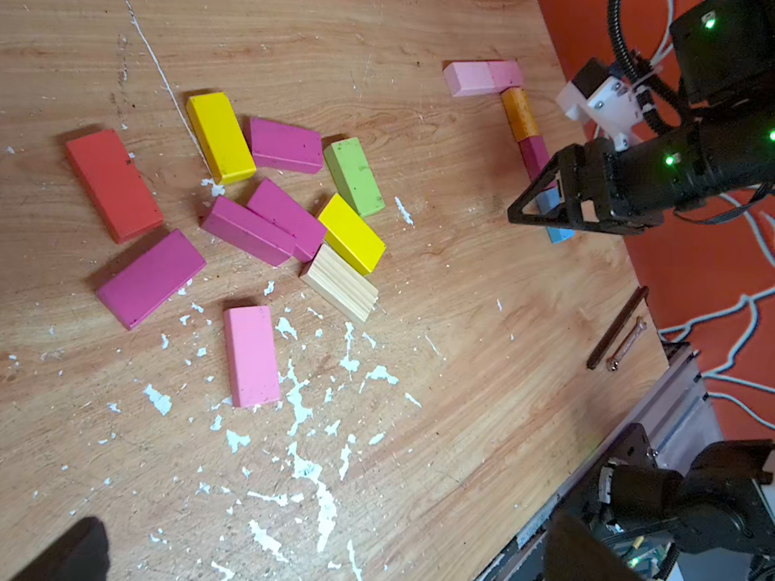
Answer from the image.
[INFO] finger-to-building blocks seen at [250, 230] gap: 8.5 inches.
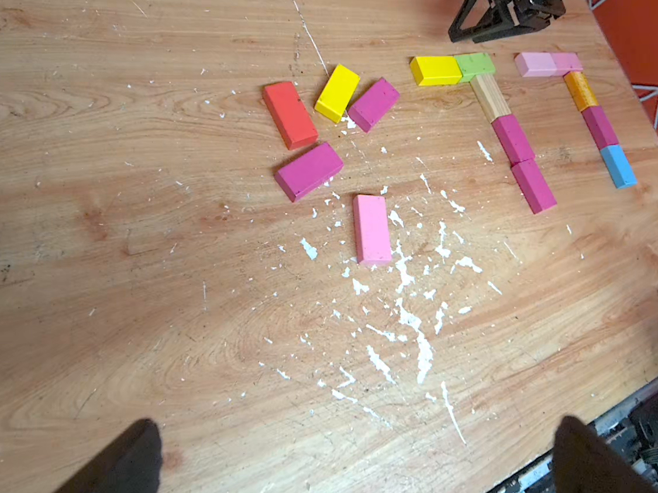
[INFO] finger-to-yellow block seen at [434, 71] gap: 17.1 inches.
